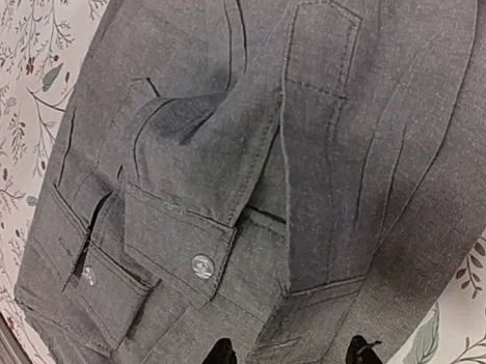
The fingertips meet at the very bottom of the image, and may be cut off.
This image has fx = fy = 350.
required lateral move for the button at pixel (x=201, y=263) - left
the grey cloth at pixel (x=307, y=103) approach-axis distance ahead of gripper - 5.4 centimeters
gripper lateral delta to the grey cloth at pixel (x=307, y=103) - right 0.6 centimeters
